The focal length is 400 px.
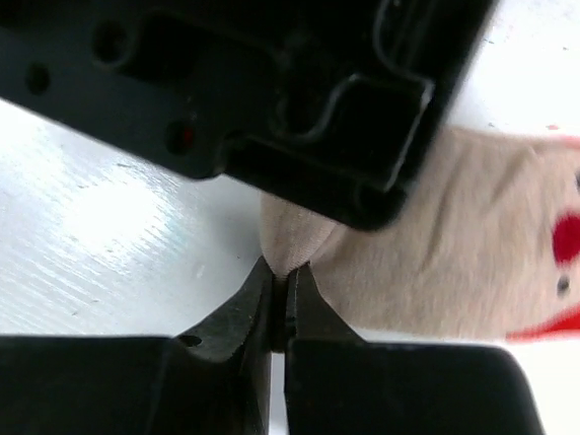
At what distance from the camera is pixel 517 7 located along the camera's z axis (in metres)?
0.15

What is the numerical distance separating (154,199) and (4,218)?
0.05 metres

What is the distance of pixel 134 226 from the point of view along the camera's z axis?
146 millimetres

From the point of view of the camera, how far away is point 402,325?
0.16 m

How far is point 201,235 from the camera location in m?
0.15

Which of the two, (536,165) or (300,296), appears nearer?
(300,296)

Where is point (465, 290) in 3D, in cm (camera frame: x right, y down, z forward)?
(7.0, 2.9, 15.6)

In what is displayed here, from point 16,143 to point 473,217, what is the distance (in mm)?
167

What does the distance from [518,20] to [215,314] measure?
155mm

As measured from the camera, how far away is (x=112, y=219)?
0.475 ft

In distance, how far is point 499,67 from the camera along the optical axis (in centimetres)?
15.2

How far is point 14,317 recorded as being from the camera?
146 millimetres

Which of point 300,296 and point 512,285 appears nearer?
point 300,296

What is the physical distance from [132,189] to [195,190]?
0.073 feet

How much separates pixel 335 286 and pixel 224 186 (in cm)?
5.6

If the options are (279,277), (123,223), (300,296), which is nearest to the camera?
(300,296)

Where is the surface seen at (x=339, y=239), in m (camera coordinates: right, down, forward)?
(0.018, 0.008, 0.146)

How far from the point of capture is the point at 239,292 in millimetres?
107

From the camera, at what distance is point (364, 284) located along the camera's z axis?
15.3cm

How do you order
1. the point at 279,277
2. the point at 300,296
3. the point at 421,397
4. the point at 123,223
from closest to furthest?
the point at 421,397 < the point at 300,296 < the point at 279,277 < the point at 123,223

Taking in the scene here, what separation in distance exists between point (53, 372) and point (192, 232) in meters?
0.12

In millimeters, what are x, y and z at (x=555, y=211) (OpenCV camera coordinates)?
(105, -2, 154)

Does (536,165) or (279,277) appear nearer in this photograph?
(279,277)
